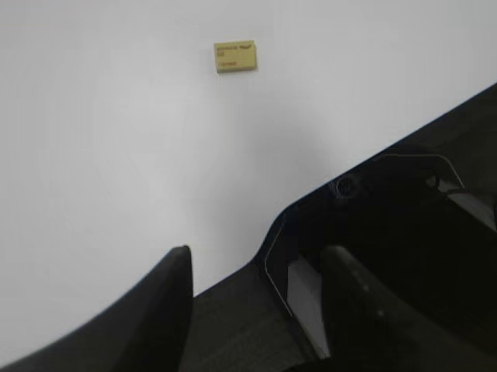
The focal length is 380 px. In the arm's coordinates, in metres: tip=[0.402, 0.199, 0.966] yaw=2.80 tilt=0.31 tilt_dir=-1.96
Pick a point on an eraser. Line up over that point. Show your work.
Eraser: at (234, 56)
Spot straight below the gripper: (249, 197)
Error right in the image ≈ -0.012 m
Error up in the image ≈ 0.111 m
Image right, in the arm's axes = (cos(yaw), sin(yaw)) = (cos(2.80), sin(2.80)) = (-0.942, 0.335)
Image up, in the arm's axes = (-sin(yaw), cos(yaw)) = (-0.335, -0.942)
Move = error right · image right + error up · image up = -0.012 · (-0.942, 0.335) + 0.111 · (-0.335, -0.942) = (-0.026, -0.109) m
Target = tip + move = (0.402, 0.199) + (-0.026, -0.109) = (0.376, 0.090) m
Distance to move = √((-0.026)² + (-0.109)²) = 0.112 m
Lined up before the move (within 0.02 m)? 0.112 ≥ 0.02, so no
